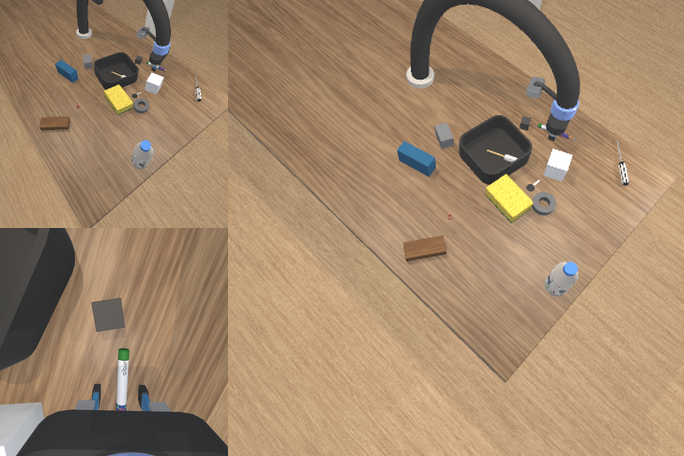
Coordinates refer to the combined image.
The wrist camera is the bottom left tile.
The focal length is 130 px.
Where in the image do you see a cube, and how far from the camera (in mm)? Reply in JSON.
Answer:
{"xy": [18, 425], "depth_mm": 125}

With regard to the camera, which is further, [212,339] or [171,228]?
[212,339]

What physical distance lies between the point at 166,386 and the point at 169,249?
158 mm

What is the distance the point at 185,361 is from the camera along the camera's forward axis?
0.15 meters

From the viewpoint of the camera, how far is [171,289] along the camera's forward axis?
0.460 feet

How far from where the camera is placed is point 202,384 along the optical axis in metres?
0.16

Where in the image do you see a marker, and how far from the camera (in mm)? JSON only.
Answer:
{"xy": [122, 379], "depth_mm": 144}

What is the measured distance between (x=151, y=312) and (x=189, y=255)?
0.07 meters

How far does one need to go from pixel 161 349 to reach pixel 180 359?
0.089 ft

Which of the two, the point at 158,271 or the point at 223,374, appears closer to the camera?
the point at 158,271

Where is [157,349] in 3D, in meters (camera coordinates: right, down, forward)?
(0.053, 0.009, 0.152)

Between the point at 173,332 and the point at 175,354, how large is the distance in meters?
0.03

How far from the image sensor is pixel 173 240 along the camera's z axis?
0.13 meters

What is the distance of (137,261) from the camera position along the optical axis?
0.14 metres

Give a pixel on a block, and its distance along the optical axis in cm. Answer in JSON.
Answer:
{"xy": [108, 314], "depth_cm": 11.7}

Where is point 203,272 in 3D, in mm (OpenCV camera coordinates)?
(98, -76, 138)

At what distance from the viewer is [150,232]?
0.427 feet

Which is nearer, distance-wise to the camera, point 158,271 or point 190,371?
point 158,271

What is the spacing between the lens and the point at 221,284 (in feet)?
0.46

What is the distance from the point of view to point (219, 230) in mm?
131
